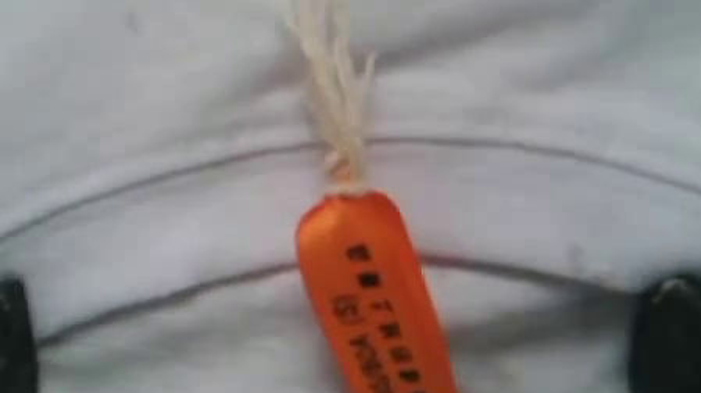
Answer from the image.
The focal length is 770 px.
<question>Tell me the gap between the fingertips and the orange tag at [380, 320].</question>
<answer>roughly 1.9 cm</answer>
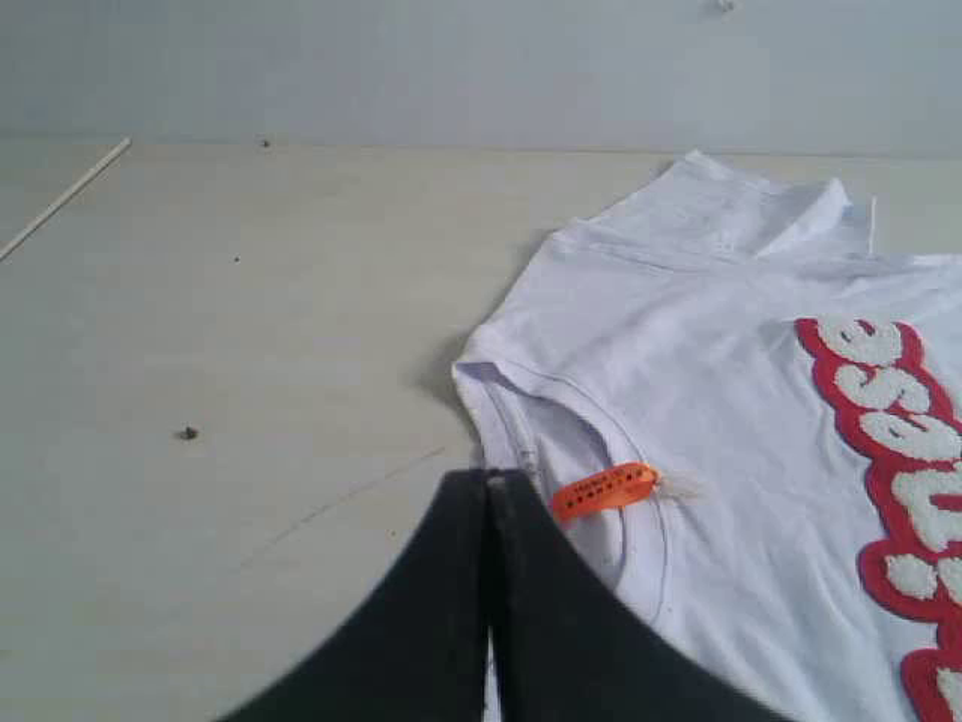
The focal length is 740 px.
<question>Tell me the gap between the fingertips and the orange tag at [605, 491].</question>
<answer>roughly 21.2 cm</answer>
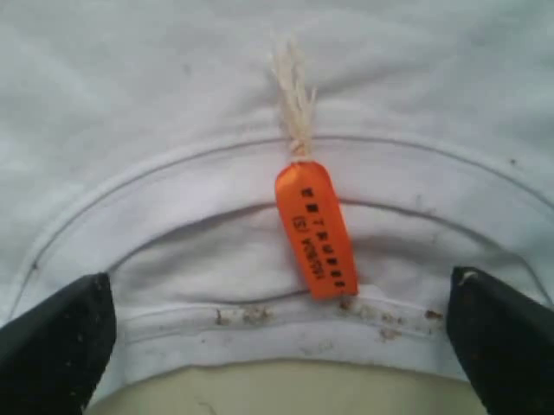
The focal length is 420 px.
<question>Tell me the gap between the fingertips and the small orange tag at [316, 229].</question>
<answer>roughly 2.6 cm</answer>
